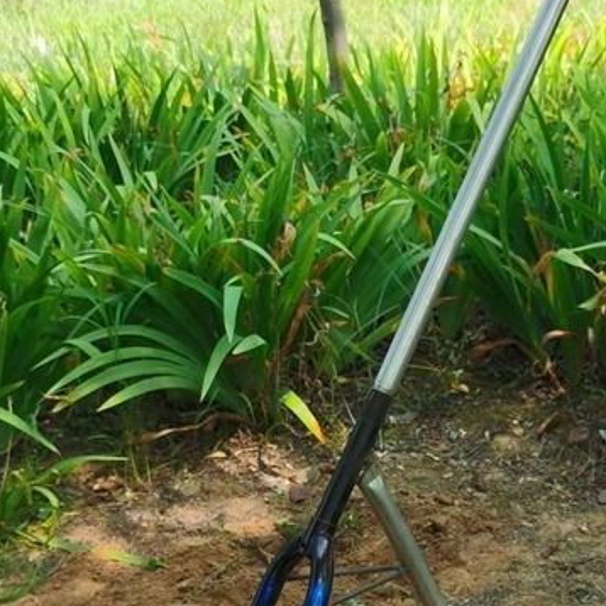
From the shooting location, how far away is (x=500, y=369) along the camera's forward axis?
129 inches

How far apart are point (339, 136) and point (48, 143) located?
32.3 inches

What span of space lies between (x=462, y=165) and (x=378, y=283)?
22.0 inches

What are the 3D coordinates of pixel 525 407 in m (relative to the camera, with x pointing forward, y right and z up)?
(3.15, 0.53, -0.25)

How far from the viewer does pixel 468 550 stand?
266 cm

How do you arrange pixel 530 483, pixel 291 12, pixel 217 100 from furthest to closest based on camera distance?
pixel 291 12 > pixel 217 100 > pixel 530 483

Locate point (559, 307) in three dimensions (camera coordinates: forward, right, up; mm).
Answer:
(3054, 593, -9)

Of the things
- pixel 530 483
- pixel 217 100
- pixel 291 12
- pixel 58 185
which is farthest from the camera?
pixel 291 12

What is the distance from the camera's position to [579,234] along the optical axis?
312 cm

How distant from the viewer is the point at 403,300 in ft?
10.7

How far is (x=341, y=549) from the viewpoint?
8.82 ft

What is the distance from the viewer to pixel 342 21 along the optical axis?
4.39 meters

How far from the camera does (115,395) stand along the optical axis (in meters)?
2.94

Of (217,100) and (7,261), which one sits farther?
(217,100)

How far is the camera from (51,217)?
3.16 metres

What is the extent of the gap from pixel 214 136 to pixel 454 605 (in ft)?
6.06

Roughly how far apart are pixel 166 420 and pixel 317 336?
401 millimetres

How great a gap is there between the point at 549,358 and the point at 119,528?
108 cm

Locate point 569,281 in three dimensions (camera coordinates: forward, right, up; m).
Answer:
(3.03, 0.61, 0.05)

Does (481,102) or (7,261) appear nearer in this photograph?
(7,261)

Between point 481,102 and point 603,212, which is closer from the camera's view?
point 603,212

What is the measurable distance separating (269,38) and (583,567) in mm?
3861

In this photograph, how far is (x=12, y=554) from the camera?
2766mm
